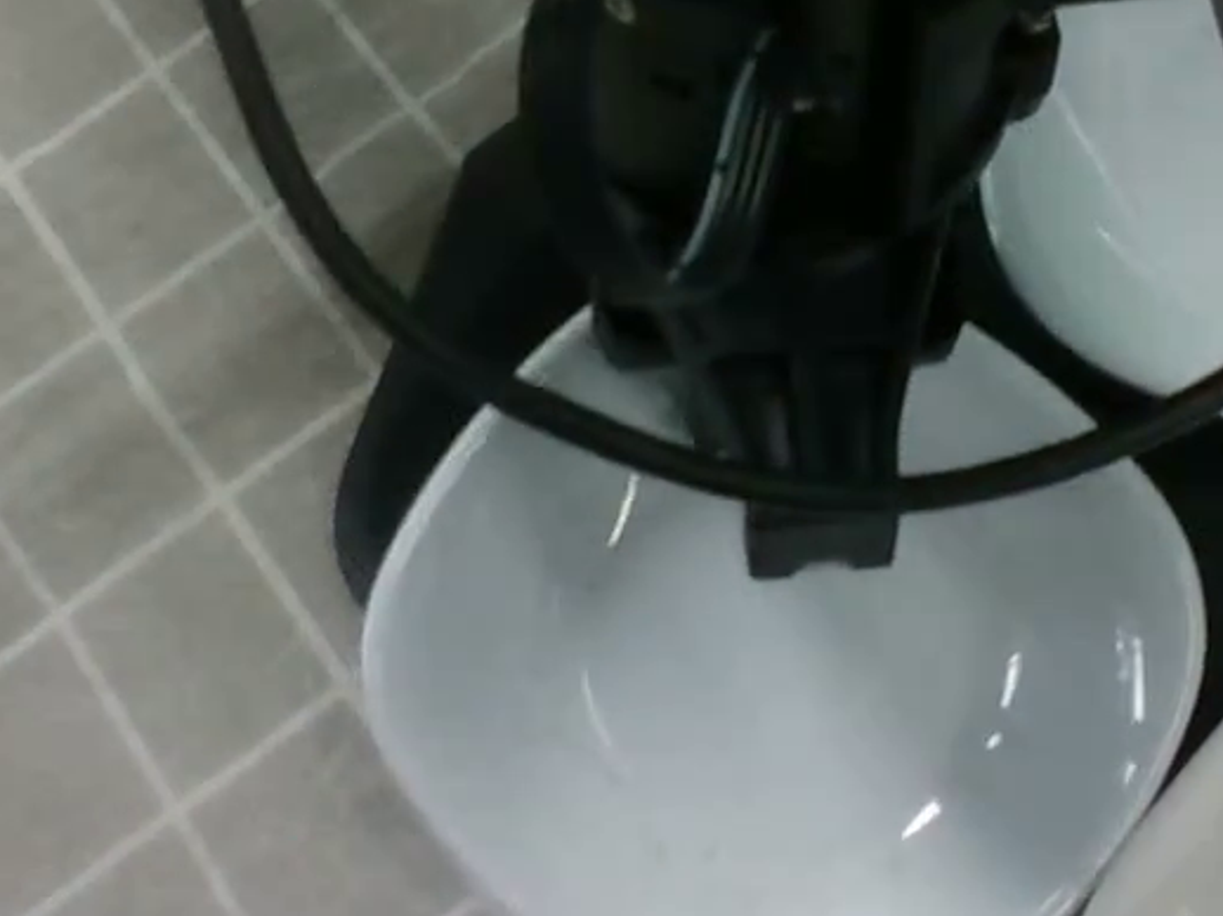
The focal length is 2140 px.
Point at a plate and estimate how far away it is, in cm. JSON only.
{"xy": [785, 792], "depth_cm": 36.8}
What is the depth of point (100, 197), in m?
0.453
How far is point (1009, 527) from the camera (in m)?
0.365
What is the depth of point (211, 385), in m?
0.431
